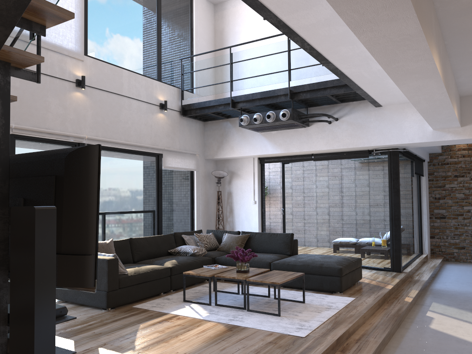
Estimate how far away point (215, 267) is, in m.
5.264
